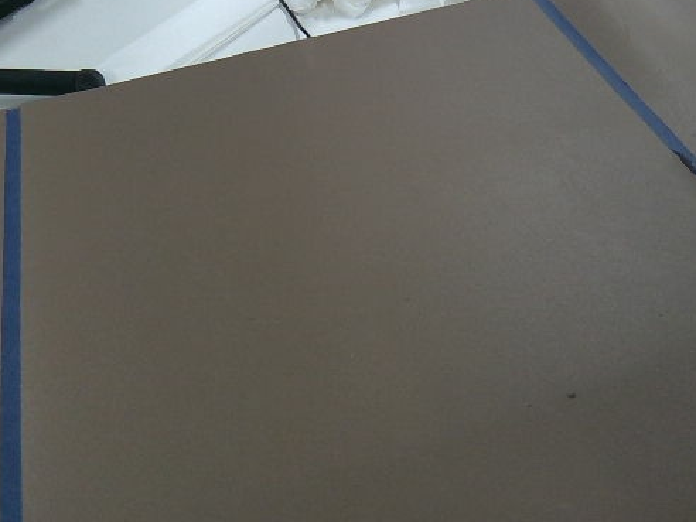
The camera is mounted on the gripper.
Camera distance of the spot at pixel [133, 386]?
33.3 cm
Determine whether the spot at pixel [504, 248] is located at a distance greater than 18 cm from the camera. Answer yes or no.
Yes
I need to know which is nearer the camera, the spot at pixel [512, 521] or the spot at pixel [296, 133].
The spot at pixel [512, 521]
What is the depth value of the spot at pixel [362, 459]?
30.5 cm
